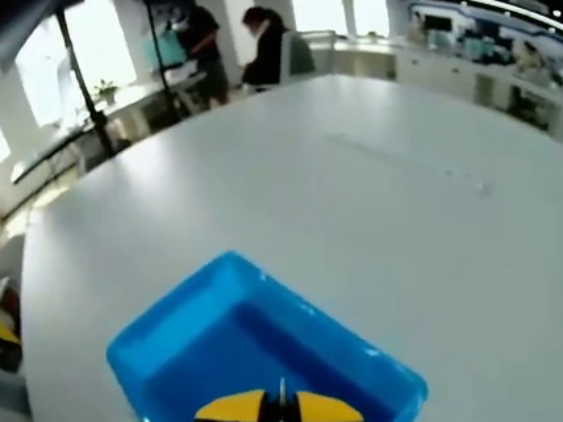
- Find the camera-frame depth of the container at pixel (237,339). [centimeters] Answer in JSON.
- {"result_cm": 20.0}
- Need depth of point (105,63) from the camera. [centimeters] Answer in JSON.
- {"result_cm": 292.7}
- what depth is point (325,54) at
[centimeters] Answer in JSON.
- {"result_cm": 157.7}
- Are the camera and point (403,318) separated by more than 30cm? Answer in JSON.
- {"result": false}
